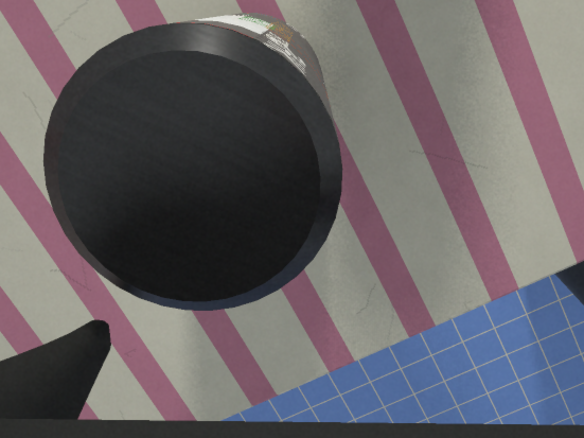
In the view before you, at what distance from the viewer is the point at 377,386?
3.381ft

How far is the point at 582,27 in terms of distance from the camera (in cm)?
22.2

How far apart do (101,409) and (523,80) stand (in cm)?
23.1

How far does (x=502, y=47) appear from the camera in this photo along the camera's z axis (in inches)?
8.86

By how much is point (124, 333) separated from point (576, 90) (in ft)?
0.69

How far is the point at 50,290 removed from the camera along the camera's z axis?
0.862 ft

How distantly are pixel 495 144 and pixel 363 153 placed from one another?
53 mm

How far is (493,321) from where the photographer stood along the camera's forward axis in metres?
0.98

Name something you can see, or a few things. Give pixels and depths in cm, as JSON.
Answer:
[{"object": "can", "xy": [197, 160], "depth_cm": 10.4}]

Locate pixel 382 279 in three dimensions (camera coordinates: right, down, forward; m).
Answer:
(0.038, 0.026, 0.258)

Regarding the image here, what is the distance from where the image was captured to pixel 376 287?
10.21 inches

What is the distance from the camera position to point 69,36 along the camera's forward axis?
228 mm

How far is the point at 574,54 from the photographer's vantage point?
0.739 feet

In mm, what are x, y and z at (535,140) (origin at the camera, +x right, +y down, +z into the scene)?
(97, -31, 237)
